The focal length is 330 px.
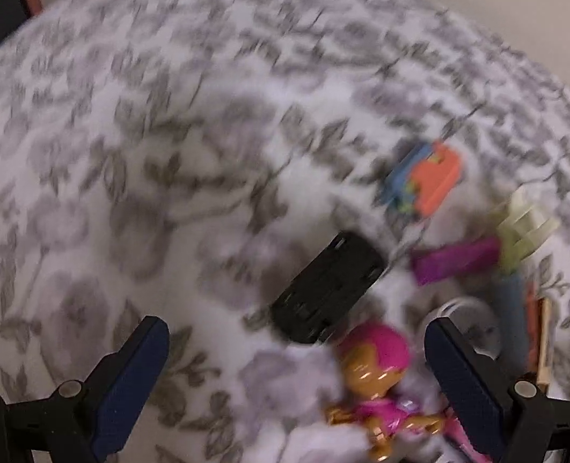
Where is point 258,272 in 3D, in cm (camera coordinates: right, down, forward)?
(-1.7, 2.5, 20.5)

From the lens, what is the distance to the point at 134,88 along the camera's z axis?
26.8cm

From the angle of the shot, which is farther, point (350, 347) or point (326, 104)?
point (326, 104)

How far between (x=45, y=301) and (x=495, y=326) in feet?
1.016

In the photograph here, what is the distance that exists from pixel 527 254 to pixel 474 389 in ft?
0.580

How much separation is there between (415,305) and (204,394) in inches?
5.64

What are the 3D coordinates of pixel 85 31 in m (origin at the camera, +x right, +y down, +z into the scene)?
(-0.268, -0.265, 0.319)

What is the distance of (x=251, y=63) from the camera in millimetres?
286

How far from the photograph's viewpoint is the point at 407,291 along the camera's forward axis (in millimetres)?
204

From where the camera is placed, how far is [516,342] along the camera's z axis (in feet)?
0.513

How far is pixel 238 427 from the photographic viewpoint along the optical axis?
16.5cm

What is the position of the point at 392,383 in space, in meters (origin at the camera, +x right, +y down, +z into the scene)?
(0.056, 0.079, 0.153)

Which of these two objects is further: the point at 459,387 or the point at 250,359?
the point at 250,359

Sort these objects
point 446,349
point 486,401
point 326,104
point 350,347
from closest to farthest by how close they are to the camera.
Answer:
point 486,401
point 446,349
point 350,347
point 326,104

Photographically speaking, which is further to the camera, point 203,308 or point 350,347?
point 203,308

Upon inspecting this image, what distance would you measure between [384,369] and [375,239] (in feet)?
0.310

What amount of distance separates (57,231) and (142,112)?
0.124 meters

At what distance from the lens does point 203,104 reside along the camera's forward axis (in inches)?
10.21

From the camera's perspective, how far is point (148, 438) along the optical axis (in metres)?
0.158

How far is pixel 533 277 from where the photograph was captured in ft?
0.691

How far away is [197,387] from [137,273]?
0.270 ft

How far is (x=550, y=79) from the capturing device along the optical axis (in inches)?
13.06

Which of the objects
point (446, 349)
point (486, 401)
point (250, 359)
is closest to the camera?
point (486, 401)
